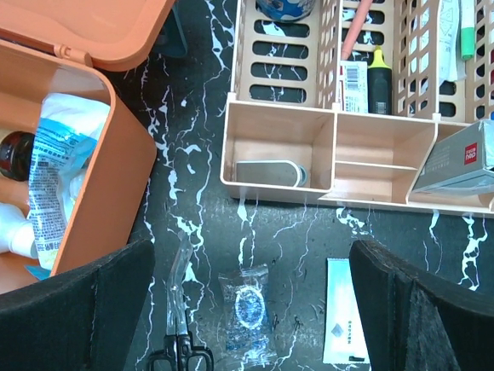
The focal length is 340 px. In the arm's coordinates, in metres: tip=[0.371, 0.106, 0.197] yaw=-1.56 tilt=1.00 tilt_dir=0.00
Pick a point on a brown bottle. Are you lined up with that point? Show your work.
Brown bottle: at (14, 144)
Going straight down, the gripper lands at: (253, 247)
Offset right in the image ≈ -0.201 m
Offset up in the image ≈ 0.085 m
Image right, in the arm's axes = (cos(yaw), sin(yaw)) = (cos(-1.56), sin(-1.56)) = (0.011, -1.000)
Image up, in the arm's axes = (-sin(yaw), cos(yaw)) = (1.000, 0.011)
Move = offset right × image right + offset up × image up = -0.201 × (0.011, -1.000) + 0.085 × (1.000, 0.011) = (0.083, 0.202) m
New position = tip + move = (0.371, 0.106) + (0.083, 0.202) = (0.454, 0.308) m
Distance to move = √(0.083² + 0.202²) = 0.218 m
Lined up (within 0.02 m)? 0.218 ≥ 0.02, so no
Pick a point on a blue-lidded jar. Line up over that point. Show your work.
Blue-lidded jar: at (292, 13)
Going straight down, the gripper lands at: (253, 247)
Offset right in the image ≈ 0.037 m
Offset up in the image ≈ 0.231 m
Image right, in the arm's axes = (cos(yaw), sin(yaw)) = (cos(-1.56), sin(-1.56)) = (0.011, -1.000)
Image up, in the arm's axes = (-sin(yaw), cos(yaw)) = (1.000, 0.011)
Move = offset right × image right + offset up × image up = 0.037 × (0.011, -1.000) + 0.231 × (1.000, 0.011) = (0.231, -0.034) m
New position = tip + move = (0.371, 0.106) + (0.231, -0.034) = (0.602, 0.072) m
Distance to move = √(0.231² + (-0.034)²) = 0.233 m
Lined up to begin with (within 0.02 m)? 0.233 ≥ 0.02, so no
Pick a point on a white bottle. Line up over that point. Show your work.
White bottle: at (14, 229)
Going straight down, the gripper lands at: (253, 247)
Offset right in the image ≈ -0.200 m
Offset up in the image ≈ 0.014 m
Image right, in the arm's axes = (cos(yaw), sin(yaw)) = (cos(-1.56), sin(-1.56)) = (0.011, -1.000)
Image up, in the arm's axes = (-sin(yaw), cos(yaw)) = (1.000, 0.011)
Move = offset right × image right + offset up × image up = -0.200 × (0.011, -1.000) + 0.014 × (1.000, 0.011) = (0.012, 0.200) m
New position = tip + move = (0.371, 0.106) + (0.012, 0.200) = (0.383, 0.306) m
Distance to move = √(0.012² + 0.200²) = 0.200 m
Lined up to begin with (within 0.02 m)? 0.200 ≥ 0.02, so no
